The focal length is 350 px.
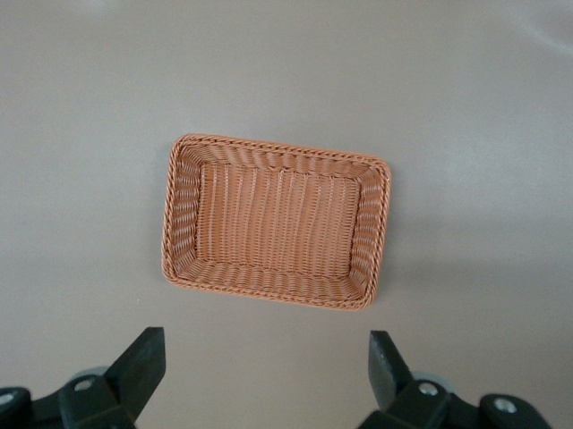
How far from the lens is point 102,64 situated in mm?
587

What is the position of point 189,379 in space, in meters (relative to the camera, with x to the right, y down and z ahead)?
(-0.182, 0.295, 0.630)

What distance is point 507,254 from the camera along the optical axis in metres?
0.589

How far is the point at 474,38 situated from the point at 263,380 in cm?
68.5

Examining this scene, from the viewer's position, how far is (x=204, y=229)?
1.982 ft

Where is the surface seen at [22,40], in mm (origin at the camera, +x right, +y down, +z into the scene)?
(-454, -303, 588)

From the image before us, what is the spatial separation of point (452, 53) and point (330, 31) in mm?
203

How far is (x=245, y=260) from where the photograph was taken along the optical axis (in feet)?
1.990

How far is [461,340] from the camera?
60.4 centimetres

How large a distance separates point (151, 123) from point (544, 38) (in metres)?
0.663

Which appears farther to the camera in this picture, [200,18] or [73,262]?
[73,262]

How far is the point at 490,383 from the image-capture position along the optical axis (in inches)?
23.94

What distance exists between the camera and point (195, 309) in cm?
61.8

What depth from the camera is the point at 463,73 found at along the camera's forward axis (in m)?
0.567

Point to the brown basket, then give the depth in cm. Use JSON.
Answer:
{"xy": [276, 220], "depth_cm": 59.8}

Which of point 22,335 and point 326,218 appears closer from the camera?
point 326,218

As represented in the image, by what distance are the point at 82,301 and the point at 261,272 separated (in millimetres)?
333
